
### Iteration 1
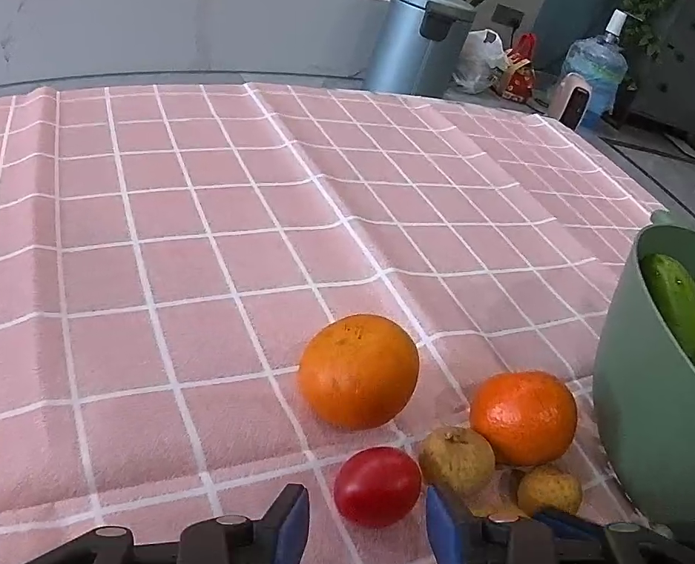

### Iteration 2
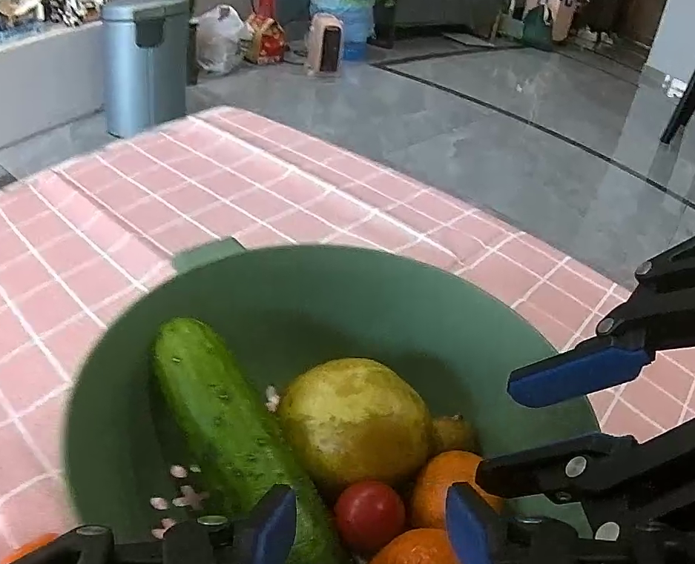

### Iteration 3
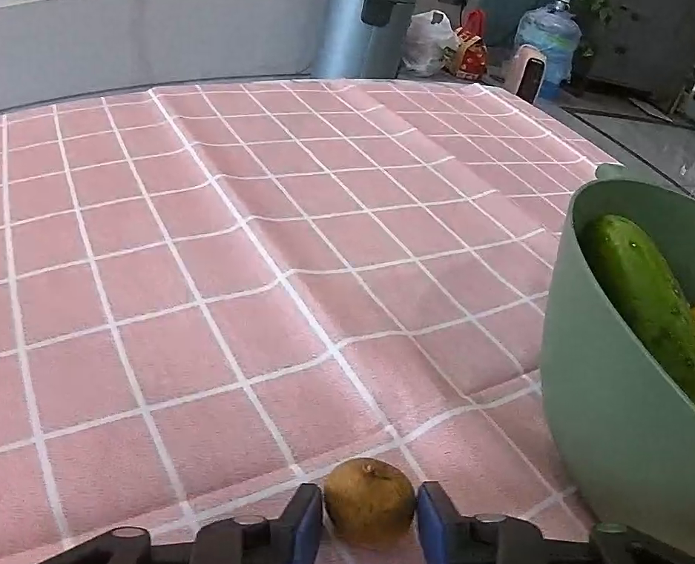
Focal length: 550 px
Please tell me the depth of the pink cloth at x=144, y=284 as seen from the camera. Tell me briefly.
Close to 9 in.
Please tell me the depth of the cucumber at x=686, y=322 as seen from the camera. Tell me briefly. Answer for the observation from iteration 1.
Around 9 in.
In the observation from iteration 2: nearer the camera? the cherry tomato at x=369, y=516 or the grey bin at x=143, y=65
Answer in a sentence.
That's the cherry tomato.
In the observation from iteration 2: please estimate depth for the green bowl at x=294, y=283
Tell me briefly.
Estimated at 10 in.
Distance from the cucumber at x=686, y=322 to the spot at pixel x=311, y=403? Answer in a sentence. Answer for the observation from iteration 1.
They're about 7 in apart.
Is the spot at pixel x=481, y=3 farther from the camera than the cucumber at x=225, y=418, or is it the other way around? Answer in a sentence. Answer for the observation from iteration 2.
The spot at pixel x=481, y=3 is more distant.
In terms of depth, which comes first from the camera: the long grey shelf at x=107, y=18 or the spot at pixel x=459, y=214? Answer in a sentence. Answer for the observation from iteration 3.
That would be the spot at pixel x=459, y=214.
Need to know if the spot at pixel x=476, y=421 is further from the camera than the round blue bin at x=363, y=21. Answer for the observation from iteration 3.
no
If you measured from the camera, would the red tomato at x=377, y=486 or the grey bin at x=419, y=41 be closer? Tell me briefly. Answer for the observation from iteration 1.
The red tomato, I think.
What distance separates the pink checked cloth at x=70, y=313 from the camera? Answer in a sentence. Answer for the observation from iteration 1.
I'd estimate 8 in.
